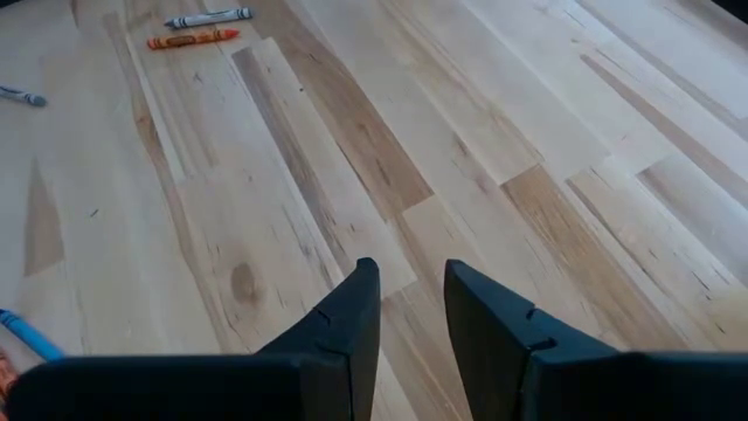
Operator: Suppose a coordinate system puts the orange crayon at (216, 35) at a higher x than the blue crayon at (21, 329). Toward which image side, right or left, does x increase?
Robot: right
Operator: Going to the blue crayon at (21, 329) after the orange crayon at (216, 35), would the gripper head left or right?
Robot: left
